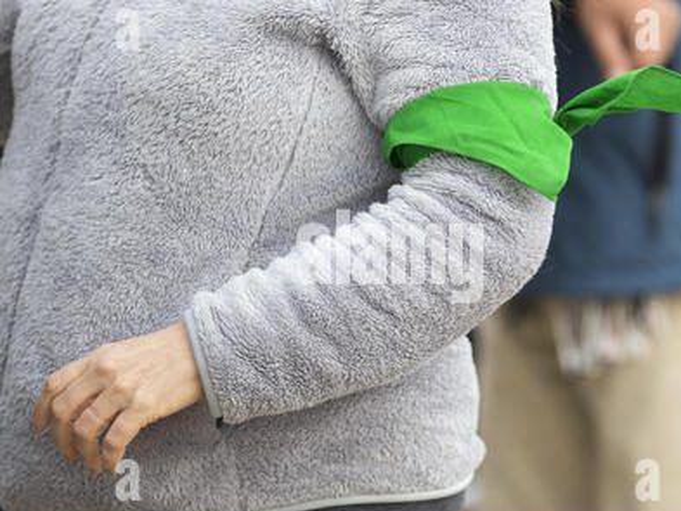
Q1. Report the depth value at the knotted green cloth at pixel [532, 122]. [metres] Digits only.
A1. 1.519

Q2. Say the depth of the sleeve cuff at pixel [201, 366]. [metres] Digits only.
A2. 1.518

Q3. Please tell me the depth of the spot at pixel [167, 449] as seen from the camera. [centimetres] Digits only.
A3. 159.6

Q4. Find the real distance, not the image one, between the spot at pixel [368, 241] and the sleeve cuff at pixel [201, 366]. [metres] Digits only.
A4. 0.173

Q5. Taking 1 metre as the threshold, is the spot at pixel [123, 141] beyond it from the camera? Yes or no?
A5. Yes

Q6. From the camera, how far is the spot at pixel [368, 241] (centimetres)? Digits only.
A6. 152.4

